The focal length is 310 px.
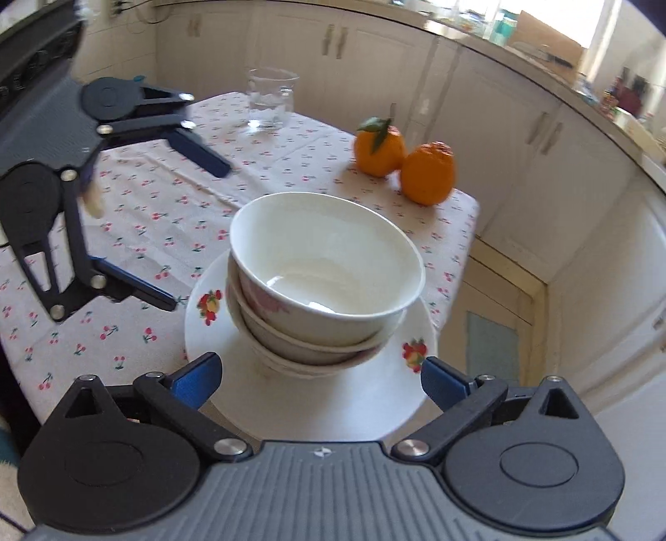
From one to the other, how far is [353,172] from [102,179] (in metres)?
0.36

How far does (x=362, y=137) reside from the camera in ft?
1.29

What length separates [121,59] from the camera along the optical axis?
1122mm

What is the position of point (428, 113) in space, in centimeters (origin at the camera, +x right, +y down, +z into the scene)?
(38.1, -62.1, 94.8)

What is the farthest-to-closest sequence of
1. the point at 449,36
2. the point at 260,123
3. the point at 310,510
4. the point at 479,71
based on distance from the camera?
the point at 479,71, the point at 449,36, the point at 260,123, the point at 310,510

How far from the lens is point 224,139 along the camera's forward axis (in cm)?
42.9

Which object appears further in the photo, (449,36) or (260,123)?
(449,36)

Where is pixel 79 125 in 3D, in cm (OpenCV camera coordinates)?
(-14.4, -9.5, 12.2)

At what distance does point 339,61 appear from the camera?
0.97m

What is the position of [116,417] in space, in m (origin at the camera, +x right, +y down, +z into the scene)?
(-0.048, 0.031, 0.056)

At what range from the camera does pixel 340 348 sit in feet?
0.48

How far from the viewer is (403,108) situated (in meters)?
0.98

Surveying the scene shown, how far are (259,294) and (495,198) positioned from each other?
1160 mm

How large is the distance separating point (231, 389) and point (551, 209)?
3.930 ft

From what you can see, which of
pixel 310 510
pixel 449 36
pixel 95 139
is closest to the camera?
pixel 310 510

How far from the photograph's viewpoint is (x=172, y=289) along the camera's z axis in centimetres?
25.4

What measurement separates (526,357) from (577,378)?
1.151 feet

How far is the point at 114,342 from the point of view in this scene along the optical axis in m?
0.21

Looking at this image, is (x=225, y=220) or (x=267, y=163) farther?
(x=267, y=163)

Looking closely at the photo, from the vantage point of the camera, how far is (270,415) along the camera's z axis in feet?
0.60

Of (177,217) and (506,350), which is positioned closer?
(177,217)

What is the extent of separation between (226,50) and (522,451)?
1.68 m

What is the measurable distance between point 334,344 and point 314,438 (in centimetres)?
7.4
